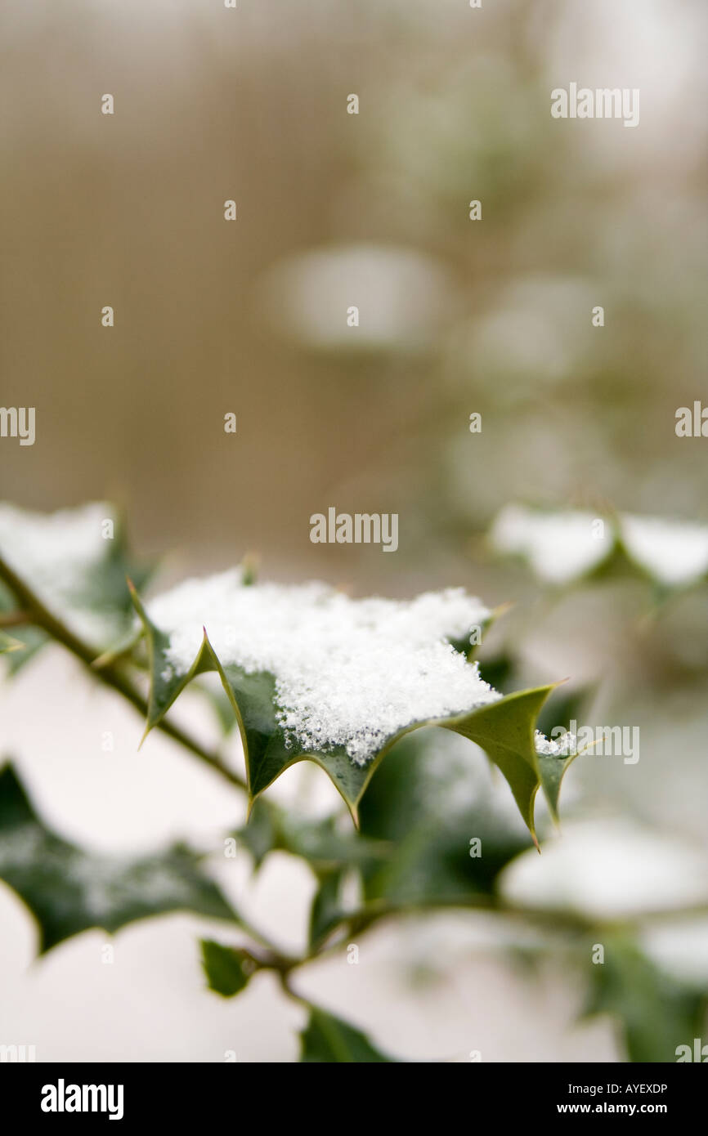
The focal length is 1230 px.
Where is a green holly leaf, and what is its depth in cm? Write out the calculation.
Position in the image: (337, 763)
Edges: (152, 689), (555, 767)
Size in pixels = sqrt((555 - 152)^2 + (767 - 689)^2) = 410 px
Actual size: about 5.0 cm
Depth = focal length * actual size / size in pixels = 1230 * 5.0 / 410 = 15.0 cm
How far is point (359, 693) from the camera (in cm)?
15.5
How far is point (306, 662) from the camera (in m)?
0.162
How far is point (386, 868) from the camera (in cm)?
20.7
